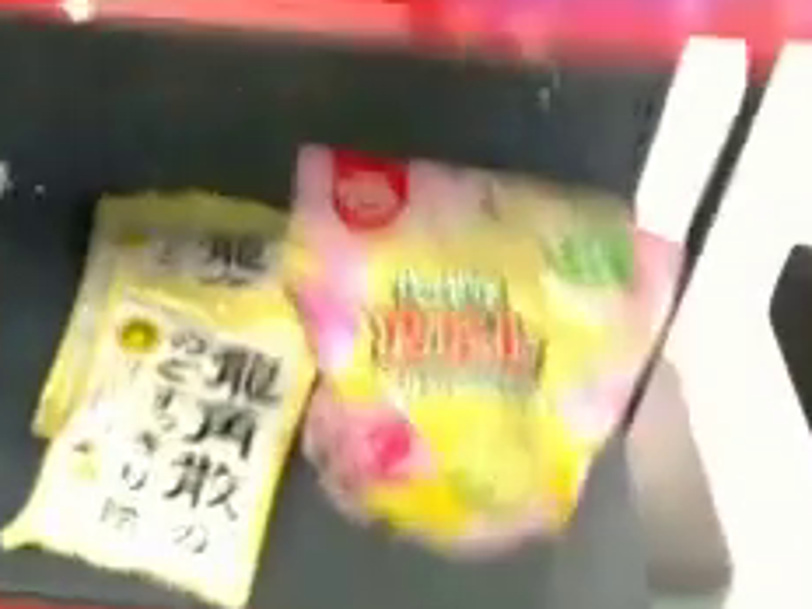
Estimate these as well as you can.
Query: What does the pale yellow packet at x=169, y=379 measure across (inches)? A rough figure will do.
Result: 5 in
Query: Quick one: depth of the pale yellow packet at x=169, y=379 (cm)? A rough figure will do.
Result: 65 cm
